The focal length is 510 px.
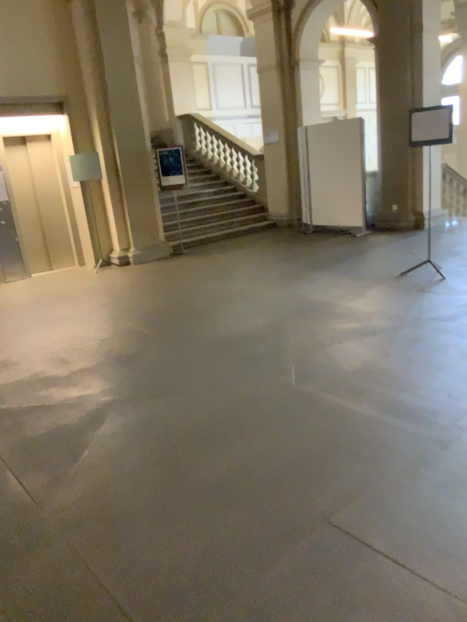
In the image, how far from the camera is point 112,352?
4.47 metres

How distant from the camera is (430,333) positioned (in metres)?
4.07

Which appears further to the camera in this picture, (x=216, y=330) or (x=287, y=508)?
(x=216, y=330)

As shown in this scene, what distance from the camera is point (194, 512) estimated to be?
2.31 m

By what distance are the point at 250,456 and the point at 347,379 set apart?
1.07 m

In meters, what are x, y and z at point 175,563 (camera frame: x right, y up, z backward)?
(-0.23, -1.03, -2.02)

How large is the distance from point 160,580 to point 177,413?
1.35m

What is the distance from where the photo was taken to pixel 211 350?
14.0 ft

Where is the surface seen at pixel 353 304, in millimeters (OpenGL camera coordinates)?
(1177, 4, -4992)

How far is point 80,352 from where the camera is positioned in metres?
4.55

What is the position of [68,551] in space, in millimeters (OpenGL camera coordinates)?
(-692, -1043, -2148)

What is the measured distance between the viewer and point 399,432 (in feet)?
9.07

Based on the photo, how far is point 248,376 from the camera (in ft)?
12.0

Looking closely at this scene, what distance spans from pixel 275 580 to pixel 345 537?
357 mm

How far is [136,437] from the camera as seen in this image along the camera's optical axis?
3004mm

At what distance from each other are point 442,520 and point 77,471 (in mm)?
1805

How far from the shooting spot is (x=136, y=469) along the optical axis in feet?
8.81

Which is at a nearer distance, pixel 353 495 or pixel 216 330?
pixel 353 495

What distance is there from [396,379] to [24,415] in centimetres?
251

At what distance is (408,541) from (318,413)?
3.66 feet
